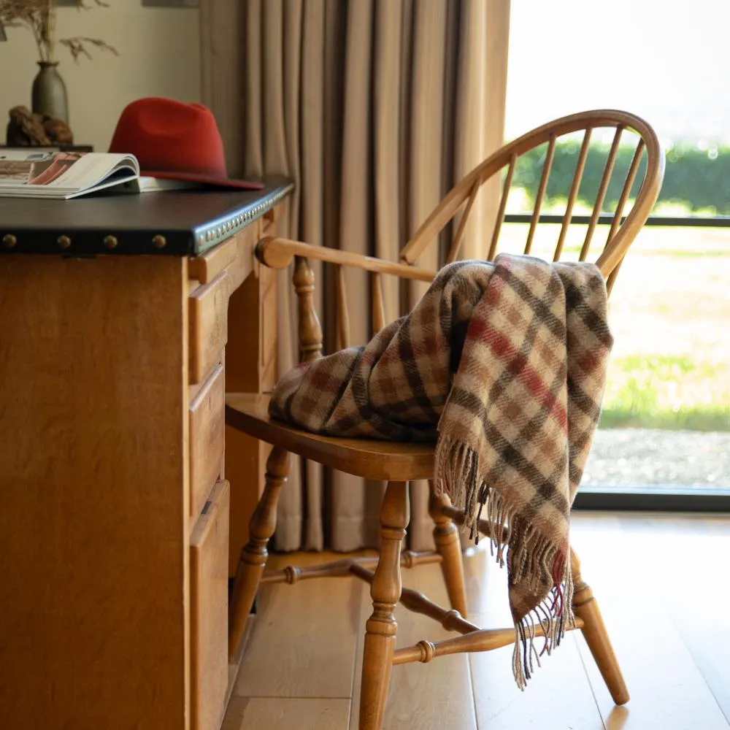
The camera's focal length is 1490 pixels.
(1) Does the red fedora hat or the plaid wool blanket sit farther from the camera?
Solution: The red fedora hat
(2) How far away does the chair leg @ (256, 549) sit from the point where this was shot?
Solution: About 2.8 metres
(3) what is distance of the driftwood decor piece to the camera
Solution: About 3.0 metres
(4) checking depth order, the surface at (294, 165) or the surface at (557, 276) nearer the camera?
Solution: The surface at (557, 276)
